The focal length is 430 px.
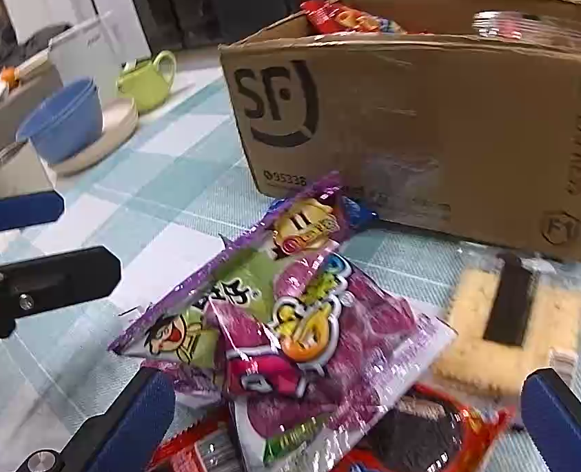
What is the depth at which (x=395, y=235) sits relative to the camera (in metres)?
0.250

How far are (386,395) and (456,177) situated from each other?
11.6 cm

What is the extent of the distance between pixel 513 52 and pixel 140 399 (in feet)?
0.584

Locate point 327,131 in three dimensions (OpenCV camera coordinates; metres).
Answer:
(0.019, -0.057, 0.226)

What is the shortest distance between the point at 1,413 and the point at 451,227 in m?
0.321

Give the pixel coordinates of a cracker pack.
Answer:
(514, 323)

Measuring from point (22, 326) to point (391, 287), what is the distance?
0.287 metres

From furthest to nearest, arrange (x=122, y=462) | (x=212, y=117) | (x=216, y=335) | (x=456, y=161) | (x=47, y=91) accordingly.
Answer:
1. (x=47, y=91)
2. (x=212, y=117)
3. (x=456, y=161)
4. (x=216, y=335)
5. (x=122, y=462)

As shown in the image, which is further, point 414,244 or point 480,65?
point 414,244

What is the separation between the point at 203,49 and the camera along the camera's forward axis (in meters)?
3.083

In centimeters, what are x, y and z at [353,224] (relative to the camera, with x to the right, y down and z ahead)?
(3.8, -0.7, 25.1)

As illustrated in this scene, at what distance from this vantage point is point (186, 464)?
0.473 ft

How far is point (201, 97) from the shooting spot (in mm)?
557

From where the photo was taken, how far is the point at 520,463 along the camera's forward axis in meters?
0.134

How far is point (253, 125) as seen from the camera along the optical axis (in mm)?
256

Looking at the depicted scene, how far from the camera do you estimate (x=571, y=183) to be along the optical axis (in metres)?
0.162

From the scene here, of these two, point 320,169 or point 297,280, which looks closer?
point 297,280

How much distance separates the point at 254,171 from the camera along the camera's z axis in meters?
0.284
